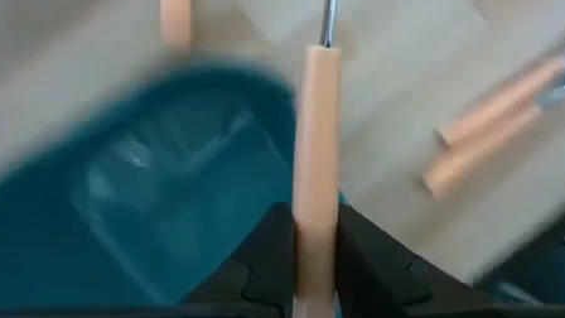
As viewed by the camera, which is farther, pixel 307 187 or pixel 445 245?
pixel 445 245

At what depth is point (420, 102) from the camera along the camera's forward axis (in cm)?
31.7

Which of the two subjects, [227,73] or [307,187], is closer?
[307,187]

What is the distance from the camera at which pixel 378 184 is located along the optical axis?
1.088 ft

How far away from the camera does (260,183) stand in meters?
0.31

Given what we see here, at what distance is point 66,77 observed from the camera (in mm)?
269

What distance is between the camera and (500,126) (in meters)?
0.33

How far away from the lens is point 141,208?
30.1cm

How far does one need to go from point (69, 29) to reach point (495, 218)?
0.37 m

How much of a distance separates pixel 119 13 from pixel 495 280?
38.6cm

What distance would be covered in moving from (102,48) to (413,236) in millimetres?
283

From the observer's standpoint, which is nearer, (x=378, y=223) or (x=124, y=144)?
(x=124, y=144)

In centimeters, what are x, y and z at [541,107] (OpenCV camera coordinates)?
(21.2, -4.2, 33.5)

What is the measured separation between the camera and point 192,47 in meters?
0.28

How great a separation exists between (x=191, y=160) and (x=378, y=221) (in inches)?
6.35

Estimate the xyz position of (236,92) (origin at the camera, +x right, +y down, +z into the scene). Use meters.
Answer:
(-0.033, -0.047, 0.290)

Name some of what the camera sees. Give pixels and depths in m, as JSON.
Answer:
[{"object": "orange-handled fork", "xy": [317, 159], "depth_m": 0.090}]

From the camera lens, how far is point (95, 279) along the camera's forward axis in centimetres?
27.5
